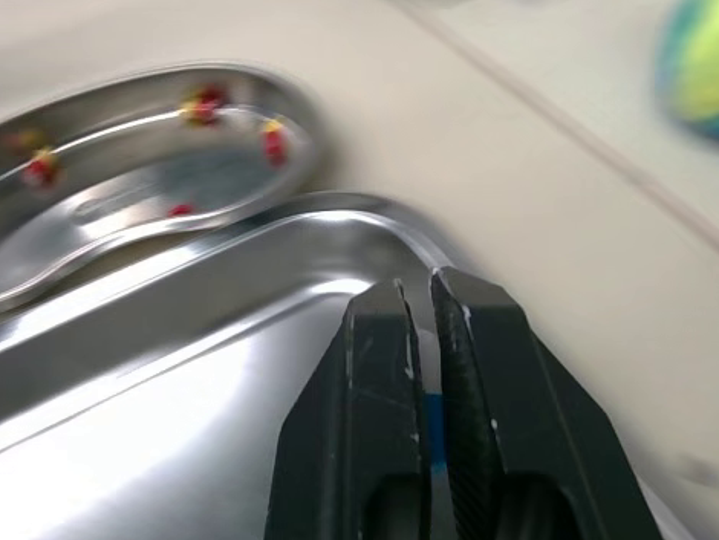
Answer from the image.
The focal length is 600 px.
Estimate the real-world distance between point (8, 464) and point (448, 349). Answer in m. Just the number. 0.176
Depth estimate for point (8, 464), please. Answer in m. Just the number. 0.192
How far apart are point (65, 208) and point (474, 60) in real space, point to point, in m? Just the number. 0.219
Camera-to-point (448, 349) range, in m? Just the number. 0.079
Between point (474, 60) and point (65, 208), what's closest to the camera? point (65, 208)
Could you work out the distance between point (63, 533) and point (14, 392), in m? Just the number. 0.052
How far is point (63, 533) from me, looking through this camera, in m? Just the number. 0.177
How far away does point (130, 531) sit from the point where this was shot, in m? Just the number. 0.175
